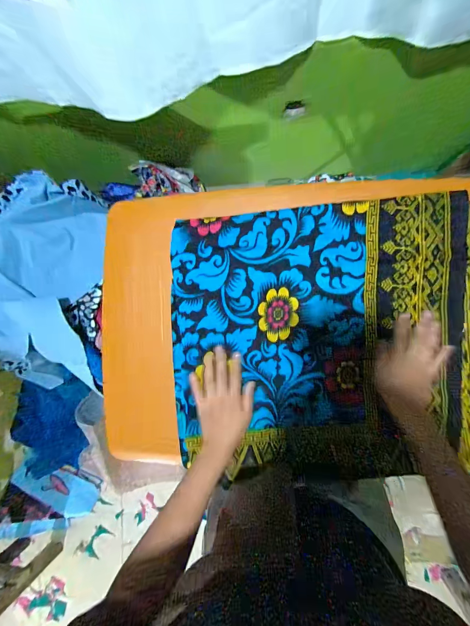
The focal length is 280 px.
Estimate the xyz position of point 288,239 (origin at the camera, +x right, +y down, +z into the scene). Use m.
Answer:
(0.091, -0.125, 0.469)

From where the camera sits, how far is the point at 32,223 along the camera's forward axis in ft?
2.137

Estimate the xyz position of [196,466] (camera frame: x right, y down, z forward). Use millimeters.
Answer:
(-55, 224, 416)

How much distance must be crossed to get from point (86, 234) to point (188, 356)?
485 millimetres

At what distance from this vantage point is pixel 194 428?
47.4 centimetres

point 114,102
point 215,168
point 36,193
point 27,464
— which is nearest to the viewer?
point 114,102

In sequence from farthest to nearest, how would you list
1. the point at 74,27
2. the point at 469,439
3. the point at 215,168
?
the point at 215,168, the point at 74,27, the point at 469,439

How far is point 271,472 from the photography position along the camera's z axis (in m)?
0.438

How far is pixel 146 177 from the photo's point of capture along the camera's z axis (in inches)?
39.47

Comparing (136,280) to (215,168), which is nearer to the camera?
(136,280)

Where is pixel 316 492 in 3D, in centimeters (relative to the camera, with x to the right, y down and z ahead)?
(12.7, 27.7, 42.8)

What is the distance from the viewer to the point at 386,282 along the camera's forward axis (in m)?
0.448

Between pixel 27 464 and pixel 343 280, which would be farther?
pixel 27 464

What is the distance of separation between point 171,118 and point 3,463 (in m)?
1.528

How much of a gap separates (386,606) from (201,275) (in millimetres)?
527

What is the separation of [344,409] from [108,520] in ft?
4.419

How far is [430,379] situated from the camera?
0.423 m

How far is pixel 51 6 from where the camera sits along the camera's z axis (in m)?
0.468

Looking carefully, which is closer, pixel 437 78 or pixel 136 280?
pixel 136 280

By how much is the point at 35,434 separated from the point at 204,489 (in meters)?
1.247

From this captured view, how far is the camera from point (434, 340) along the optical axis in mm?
417

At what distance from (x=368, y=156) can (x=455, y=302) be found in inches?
31.08

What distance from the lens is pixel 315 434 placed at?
1.480 ft
